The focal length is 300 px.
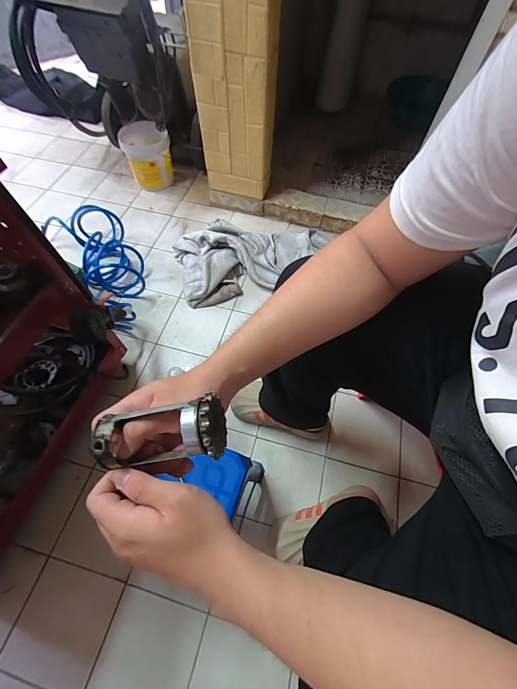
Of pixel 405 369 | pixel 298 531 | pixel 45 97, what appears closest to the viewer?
pixel 405 369

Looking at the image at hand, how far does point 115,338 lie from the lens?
0.877 metres

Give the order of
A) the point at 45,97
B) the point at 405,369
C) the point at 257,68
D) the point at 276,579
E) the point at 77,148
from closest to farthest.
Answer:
the point at 276,579, the point at 405,369, the point at 257,68, the point at 45,97, the point at 77,148

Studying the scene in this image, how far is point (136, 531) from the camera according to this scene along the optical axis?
241 millimetres

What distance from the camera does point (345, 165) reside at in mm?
1516

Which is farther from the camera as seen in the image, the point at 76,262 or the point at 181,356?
the point at 76,262

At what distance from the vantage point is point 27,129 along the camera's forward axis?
1679 millimetres

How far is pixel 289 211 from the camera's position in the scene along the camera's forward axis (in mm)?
1289

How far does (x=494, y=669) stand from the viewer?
0.676 feet

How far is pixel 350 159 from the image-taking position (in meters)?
1.547

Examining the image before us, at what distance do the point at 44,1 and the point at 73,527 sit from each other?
4.956 feet

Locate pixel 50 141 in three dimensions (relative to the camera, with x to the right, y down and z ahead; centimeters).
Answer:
(-112.3, -109.5, 164.4)

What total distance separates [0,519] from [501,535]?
3.012 ft

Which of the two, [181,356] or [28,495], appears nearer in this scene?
[28,495]

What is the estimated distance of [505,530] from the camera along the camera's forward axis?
290 mm

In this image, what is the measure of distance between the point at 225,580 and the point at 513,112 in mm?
369

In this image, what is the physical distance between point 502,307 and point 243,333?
0.229 m

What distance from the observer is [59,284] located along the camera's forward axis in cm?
64.1

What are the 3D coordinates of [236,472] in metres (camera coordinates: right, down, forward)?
(-0.042, 0.247, 0.589)

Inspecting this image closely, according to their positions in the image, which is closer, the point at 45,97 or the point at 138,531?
the point at 138,531

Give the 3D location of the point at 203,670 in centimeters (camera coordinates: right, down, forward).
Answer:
(-11.8, 69.9, 65.3)

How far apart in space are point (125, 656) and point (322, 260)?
90.4 cm

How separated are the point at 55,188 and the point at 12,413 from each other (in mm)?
1173
